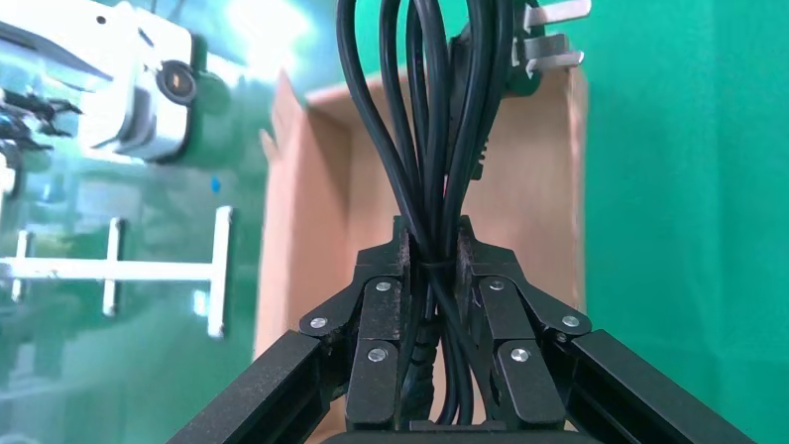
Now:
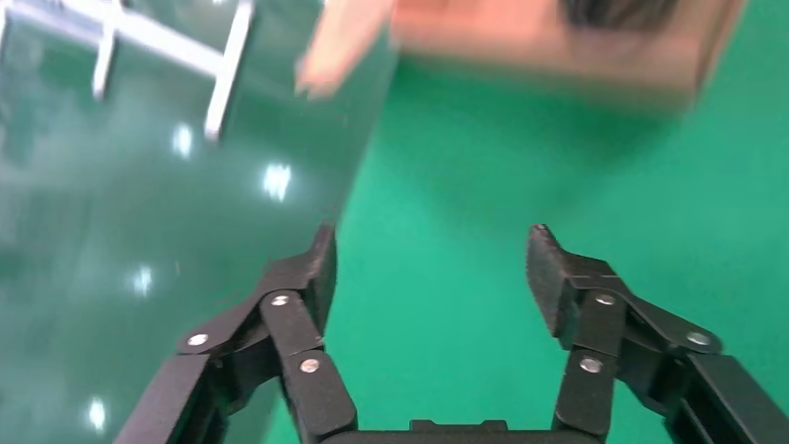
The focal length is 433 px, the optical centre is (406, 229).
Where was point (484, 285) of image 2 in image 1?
out of view
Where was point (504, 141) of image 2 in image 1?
out of view
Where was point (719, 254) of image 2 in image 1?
out of view
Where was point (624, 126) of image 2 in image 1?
out of view
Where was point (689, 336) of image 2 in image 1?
on the gripper
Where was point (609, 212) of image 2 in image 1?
out of view
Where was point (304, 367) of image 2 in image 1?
on the gripper
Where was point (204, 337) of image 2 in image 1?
on the gripper
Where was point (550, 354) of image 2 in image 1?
out of view
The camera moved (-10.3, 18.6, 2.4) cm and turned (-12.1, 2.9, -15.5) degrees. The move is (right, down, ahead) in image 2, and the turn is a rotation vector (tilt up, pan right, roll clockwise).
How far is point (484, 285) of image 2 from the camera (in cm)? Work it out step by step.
In image 1: out of view, so can't triangulate
Depth by eye ≈ 29.0 cm
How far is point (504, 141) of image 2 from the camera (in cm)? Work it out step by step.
In image 1: out of view, so can't triangulate
Depth by eye ≈ 28.8 cm
